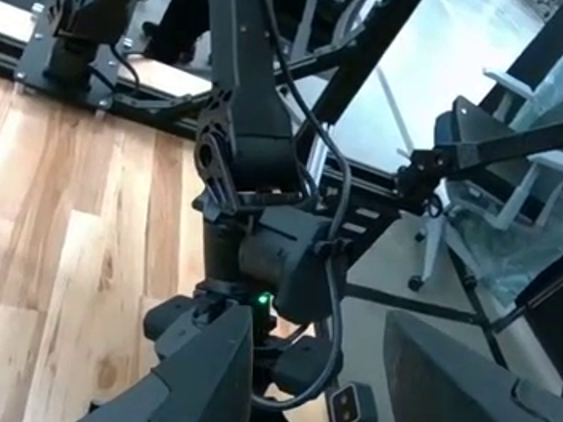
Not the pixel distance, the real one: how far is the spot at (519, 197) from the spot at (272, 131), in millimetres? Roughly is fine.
1754 mm
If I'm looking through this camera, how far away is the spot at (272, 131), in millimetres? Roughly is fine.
411 mm
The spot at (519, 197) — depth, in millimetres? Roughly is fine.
1923 mm
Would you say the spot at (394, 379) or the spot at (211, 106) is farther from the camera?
The spot at (211, 106)
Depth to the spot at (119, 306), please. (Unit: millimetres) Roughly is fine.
549 mm
